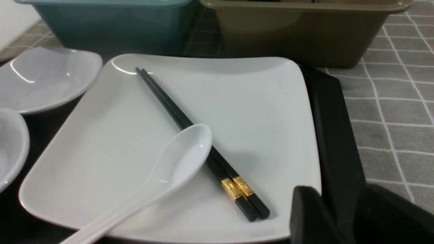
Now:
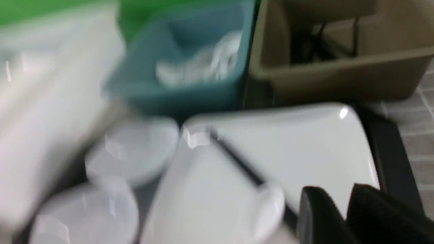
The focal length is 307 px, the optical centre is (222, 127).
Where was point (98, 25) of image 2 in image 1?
out of view
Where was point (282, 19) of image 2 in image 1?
out of view
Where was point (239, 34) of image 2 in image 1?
out of view
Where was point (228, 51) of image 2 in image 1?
hidden
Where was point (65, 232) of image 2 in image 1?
out of view
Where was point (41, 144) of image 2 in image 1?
out of view
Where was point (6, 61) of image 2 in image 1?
out of view
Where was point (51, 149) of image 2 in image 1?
out of view
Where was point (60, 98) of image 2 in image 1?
out of view
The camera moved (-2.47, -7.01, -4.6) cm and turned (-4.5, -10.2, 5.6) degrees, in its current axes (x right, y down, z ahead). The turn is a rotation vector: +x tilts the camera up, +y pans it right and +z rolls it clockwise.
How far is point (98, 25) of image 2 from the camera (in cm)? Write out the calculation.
Same point in image 1: out of view, so can't triangulate
Estimated depth ≈ 55.3 cm
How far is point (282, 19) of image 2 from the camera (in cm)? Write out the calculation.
Same point in image 1: out of view, so can't triangulate
Estimated depth ≈ 51.2 cm
